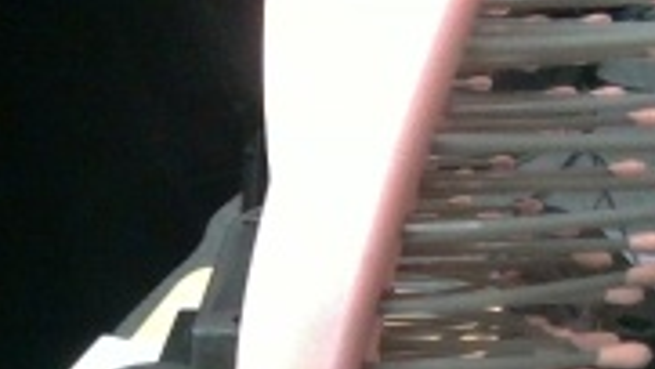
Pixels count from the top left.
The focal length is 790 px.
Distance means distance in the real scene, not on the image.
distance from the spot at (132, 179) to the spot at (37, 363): 1 ft
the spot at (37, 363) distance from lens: 4 ft
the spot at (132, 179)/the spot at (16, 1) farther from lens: the spot at (132, 179)
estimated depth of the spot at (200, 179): 5 ft
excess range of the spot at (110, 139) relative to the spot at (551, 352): 4 ft
